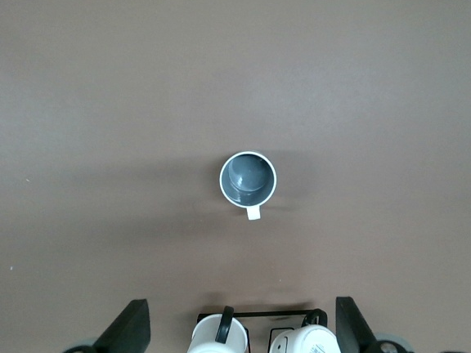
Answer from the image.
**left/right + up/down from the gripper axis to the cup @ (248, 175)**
left by 0.013 meters and up by 0.037 meters

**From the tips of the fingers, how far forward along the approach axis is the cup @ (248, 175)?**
0.399 meters

